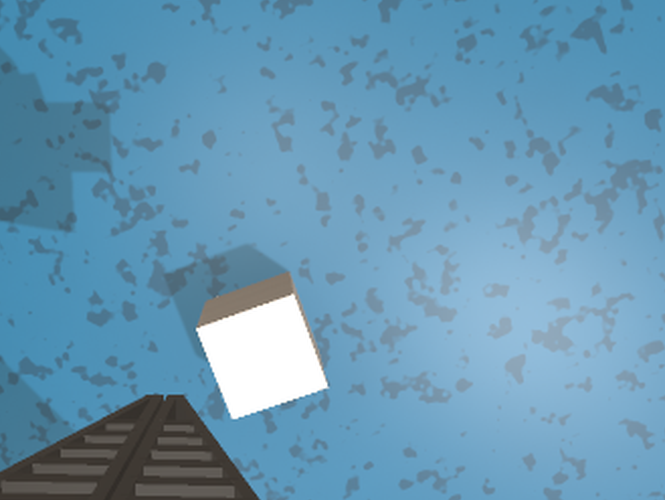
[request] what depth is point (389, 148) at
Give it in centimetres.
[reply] 19.7 cm.
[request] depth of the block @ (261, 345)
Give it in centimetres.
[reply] Roughly 17.4 cm.
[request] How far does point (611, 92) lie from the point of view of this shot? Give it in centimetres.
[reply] Maybe 20.2 cm.
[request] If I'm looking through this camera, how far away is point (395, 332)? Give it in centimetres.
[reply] Point (395, 332) sits about 20.9 cm away.
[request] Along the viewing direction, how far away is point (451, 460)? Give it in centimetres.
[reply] I'd say 22.0 cm.
